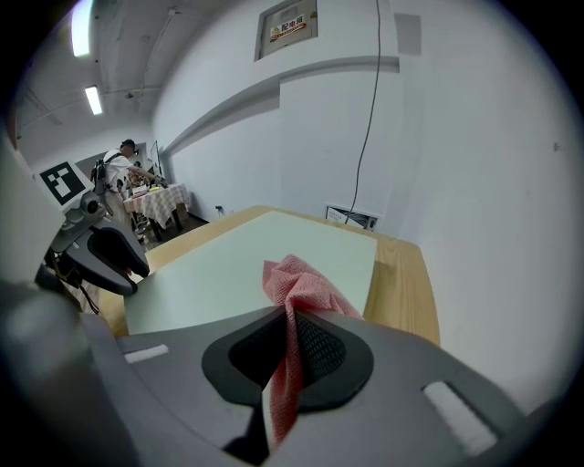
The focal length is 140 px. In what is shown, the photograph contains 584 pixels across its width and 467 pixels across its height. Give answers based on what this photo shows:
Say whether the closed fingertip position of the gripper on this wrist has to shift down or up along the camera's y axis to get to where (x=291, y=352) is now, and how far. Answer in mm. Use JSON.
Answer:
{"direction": "down", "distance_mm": 37}

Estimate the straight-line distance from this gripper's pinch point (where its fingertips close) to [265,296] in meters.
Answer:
0.040

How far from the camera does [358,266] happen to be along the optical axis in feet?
0.547

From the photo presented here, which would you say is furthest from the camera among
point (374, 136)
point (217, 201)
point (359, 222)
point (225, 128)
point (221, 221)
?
point (217, 201)

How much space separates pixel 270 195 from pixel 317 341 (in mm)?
1162

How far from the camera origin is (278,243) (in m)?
0.216

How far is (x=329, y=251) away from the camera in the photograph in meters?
0.194

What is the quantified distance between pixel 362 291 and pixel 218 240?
22.8cm

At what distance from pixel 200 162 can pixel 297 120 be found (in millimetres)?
1634

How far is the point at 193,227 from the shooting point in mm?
2114

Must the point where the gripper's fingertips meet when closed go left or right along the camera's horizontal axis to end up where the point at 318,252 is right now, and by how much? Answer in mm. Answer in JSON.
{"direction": "right", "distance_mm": 47}

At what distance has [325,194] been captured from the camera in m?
0.769

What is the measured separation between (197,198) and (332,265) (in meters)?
2.560

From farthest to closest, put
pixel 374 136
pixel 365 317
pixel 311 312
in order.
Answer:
pixel 374 136
pixel 365 317
pixel 311 312

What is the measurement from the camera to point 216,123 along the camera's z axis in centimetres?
113.1

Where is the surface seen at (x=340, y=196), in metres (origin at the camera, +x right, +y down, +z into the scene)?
(0.275, -0.222, 0.720)

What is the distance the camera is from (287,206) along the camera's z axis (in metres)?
0.960

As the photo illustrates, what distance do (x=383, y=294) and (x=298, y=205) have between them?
30.82 inches

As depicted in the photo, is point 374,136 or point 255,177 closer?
point 374,136

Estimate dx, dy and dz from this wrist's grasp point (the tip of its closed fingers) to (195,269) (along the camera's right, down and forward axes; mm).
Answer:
(-121, -9, 54)

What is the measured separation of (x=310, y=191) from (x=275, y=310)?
0.801 meters

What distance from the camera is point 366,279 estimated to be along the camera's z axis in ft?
0.486

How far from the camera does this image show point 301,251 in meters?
0.197

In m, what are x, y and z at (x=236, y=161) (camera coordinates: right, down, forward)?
(-0.529, -0.732, 1.197)

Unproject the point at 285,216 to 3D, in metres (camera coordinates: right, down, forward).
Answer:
(-0.013, -0.045, 0.303)

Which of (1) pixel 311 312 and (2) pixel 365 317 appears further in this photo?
(2) pixel 365 317

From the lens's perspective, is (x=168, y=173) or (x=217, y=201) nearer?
(x=217, y=201)
